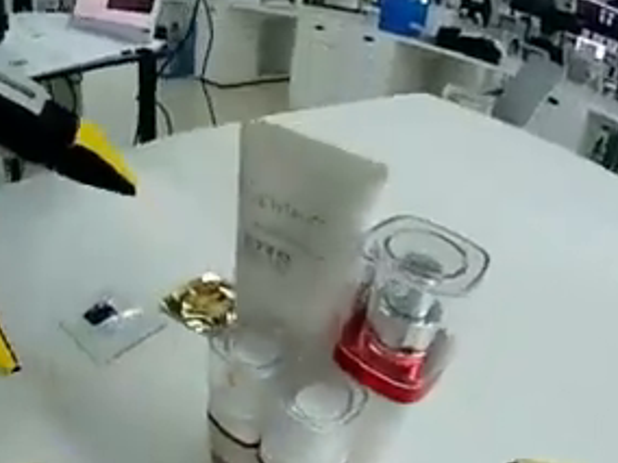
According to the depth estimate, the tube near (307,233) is 15.8 cm from the camera.
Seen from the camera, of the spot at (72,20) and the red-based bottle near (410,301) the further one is the spot at (72,20).
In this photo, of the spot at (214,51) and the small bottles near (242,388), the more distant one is the spot at (214,51).
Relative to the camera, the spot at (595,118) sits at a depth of 202.1 cm.
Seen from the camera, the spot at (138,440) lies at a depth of 23.8 cm.
